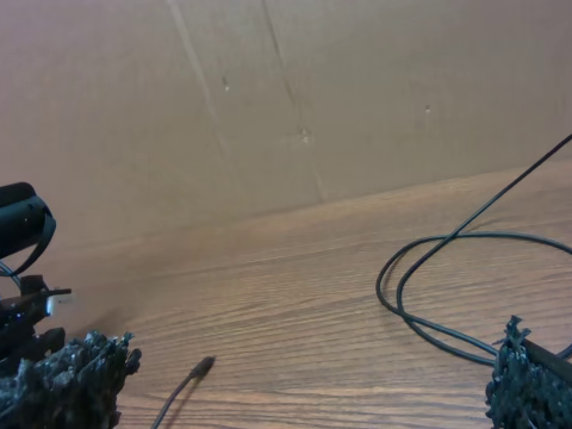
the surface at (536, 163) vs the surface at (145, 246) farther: The surface at (145, 246).
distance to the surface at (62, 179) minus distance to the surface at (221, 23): 0.219 m.
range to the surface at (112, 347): 0.093 m.
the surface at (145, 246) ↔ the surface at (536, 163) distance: 0.656 m.
